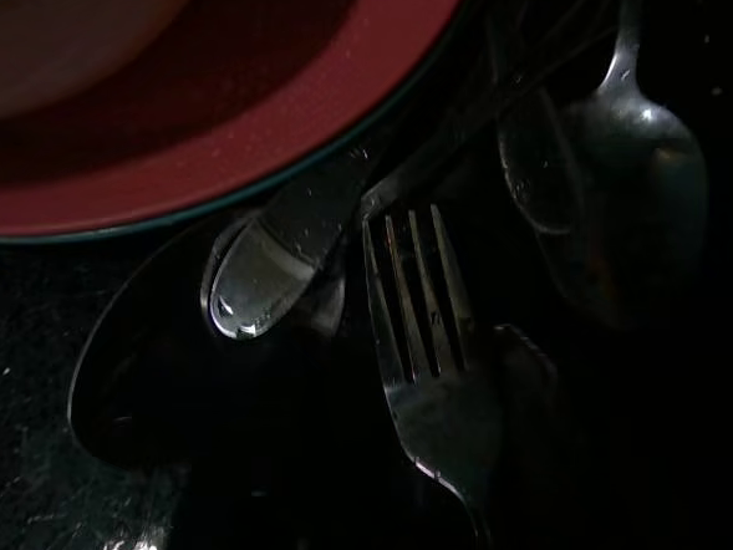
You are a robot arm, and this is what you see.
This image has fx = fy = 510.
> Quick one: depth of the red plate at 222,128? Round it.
Roughly 11 centimeters from the viewpoint.
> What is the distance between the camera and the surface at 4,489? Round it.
Roughly 10 centimeters.
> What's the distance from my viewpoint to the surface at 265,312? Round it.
Somewhere near 10 centimeters.
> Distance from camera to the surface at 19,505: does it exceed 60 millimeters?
yes
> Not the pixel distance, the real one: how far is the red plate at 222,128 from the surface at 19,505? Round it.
Estimated: 8 centimeters.
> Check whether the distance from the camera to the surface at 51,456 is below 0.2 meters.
yes
